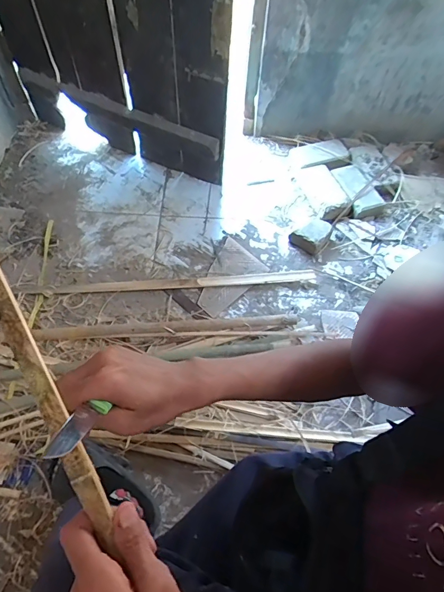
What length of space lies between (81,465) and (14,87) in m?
1.697

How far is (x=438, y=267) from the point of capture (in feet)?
4.424

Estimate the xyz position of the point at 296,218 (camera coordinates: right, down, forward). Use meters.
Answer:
(0.266, -0.277, 1.413)

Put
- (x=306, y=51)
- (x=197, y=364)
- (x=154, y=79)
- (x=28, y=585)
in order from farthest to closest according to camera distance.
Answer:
(x=306, y=51) → (x=154, y=79) → (x=28, y=585) → (x=197, y=364)

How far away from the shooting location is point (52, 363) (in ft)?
3.431

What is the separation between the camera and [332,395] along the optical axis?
20.68 inches

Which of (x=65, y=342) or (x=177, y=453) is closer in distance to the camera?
(x=177, y=453)

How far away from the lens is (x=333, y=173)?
1.471m

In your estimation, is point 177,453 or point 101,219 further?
point 101,219

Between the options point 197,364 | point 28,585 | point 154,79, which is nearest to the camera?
point 197,364

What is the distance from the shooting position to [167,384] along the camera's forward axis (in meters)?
0.388

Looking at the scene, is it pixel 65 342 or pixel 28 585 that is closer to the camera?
pixel 28 585

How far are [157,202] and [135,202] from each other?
7.9 centimetres

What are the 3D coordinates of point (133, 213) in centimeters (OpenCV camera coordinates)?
(-31.0, -28.9, 139.2)

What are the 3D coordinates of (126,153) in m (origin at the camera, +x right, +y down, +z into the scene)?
(-0.372, -0.558, 1.552)

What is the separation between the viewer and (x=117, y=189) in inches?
56.96

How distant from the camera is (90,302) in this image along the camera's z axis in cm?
117.6

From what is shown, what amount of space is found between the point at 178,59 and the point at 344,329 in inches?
35.86

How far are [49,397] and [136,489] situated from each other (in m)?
0.706

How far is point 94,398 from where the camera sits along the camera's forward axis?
1.149 ft

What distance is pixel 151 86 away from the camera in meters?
1.278

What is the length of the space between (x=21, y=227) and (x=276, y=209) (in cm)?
87.8

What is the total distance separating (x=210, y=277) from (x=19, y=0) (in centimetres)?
104.7
